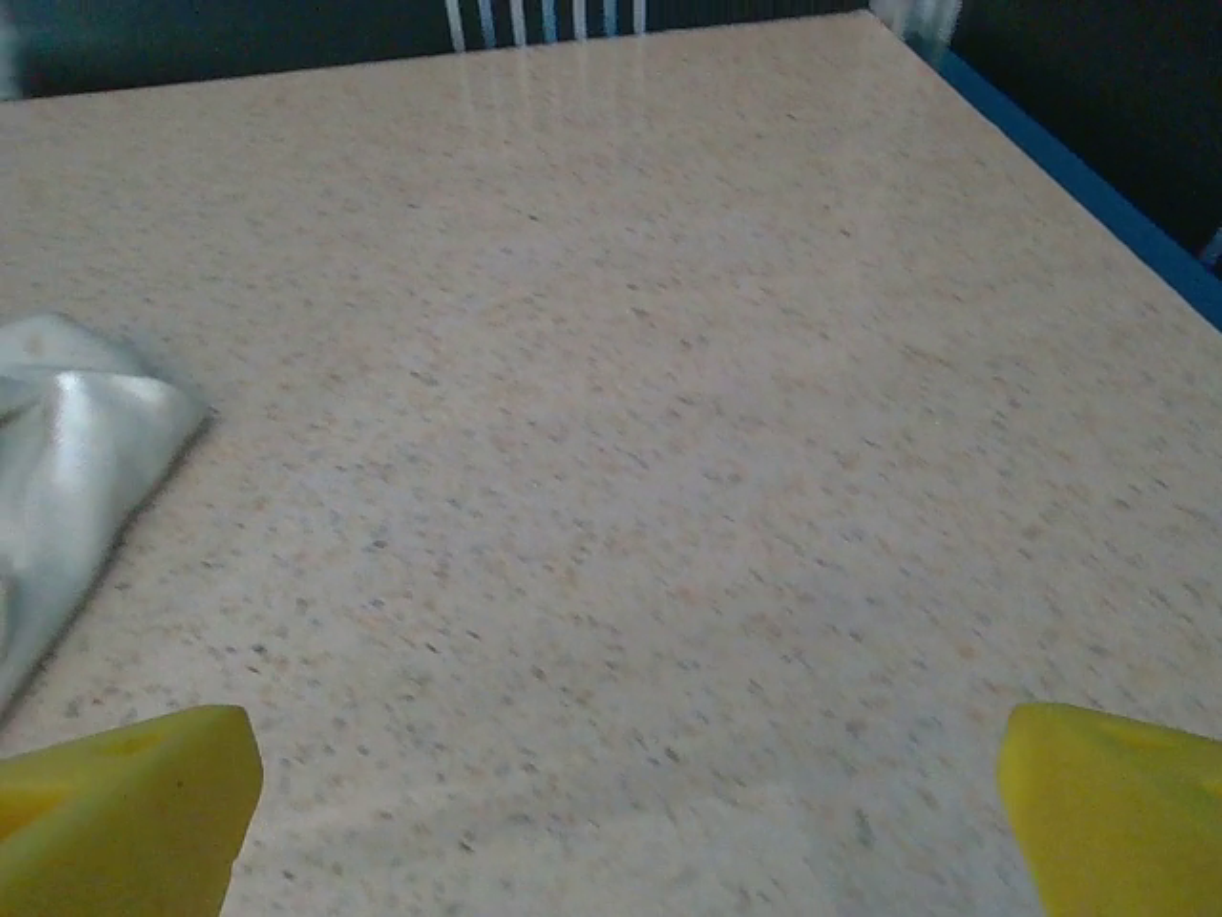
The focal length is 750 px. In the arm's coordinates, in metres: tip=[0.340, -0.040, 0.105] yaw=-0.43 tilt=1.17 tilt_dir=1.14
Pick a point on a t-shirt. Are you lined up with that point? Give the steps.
T-shirt: pixel (77, 478)
Where the gripper would land if lowered straight down: (628, 902)
Error right in the picture ≈ -0.165 m
Error up in the picture ≈ 0.109 m
Picture right, in the arm's axes = (cos(yaw), sin(yaw)) = (cos(-0.43), sin(-0.43)) = (0.909, -0.417)
Picture up, in the arm's axes = (-sin(yaw), cos(yaw)) = (0.417, 0.909)
Move = error right × picture right + error up × picture up = -0.165 × (0.909, -0.417) + 0.109 × (0.417, 0.909) = (-0.105, 0.168) m
New position = tip + move = (0.340, -0.040) + (-0.105, 0.168) = (0.235, 0.128) m
Length of the move = √((-0.105)² + 0.168²) = 0.198 m
Lined up (within 0.02 m)? 0.198 ≥ 0.02, so no
